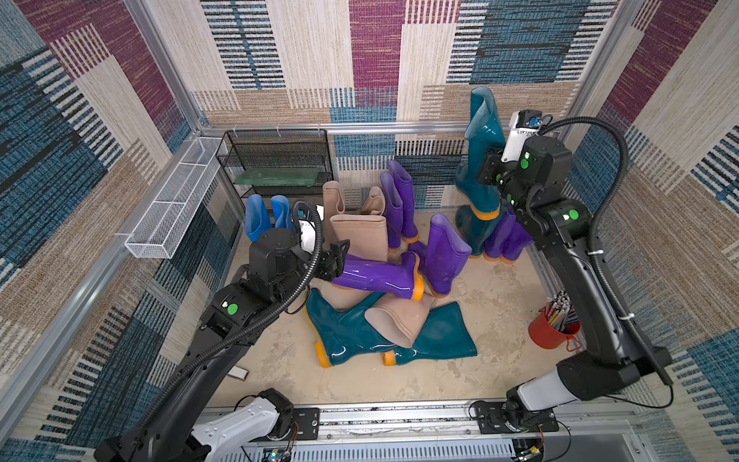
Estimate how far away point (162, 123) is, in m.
0.801
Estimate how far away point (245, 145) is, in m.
1.020
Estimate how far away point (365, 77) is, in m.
0.851
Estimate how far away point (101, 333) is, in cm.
61.1
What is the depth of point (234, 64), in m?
0.813
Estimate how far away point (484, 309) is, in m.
0.957
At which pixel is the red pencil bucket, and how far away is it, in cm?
(539, 327), 91.6 cm
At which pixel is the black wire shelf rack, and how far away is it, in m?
(295, 164), 1.095 m
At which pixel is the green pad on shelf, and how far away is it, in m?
(256, 176), 1.000 m
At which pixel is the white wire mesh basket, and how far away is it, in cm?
(159, 230), 72.3 cm
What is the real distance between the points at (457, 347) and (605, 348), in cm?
46.5
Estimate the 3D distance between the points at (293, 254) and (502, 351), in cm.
72.9
